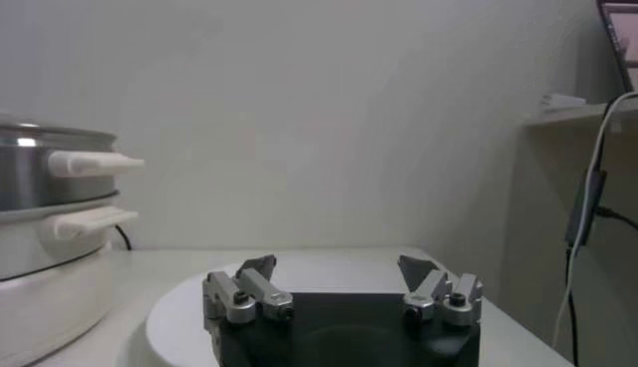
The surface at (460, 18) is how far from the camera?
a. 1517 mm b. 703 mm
b. 703 mm
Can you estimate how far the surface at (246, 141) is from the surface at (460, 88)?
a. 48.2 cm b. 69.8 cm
a. 48.2 cm
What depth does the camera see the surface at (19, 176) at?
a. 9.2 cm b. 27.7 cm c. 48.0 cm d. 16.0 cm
b. 27.7 cm
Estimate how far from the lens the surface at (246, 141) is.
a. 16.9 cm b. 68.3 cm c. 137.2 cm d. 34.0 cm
b. 68.3 cm
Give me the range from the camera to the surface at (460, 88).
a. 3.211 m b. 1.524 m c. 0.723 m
c. 0.723 m
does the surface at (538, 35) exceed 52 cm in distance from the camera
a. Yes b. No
a. Yes
